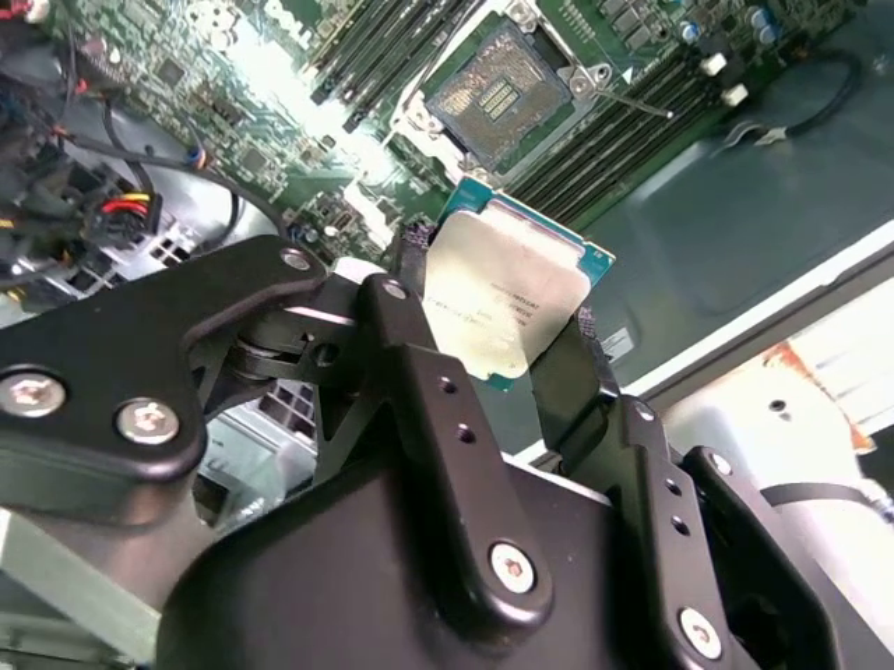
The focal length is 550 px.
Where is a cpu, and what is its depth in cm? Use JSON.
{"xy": [511, 285], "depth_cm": 14.4}
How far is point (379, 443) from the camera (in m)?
0.092
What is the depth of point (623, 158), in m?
0.304
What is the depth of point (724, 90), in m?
0.273
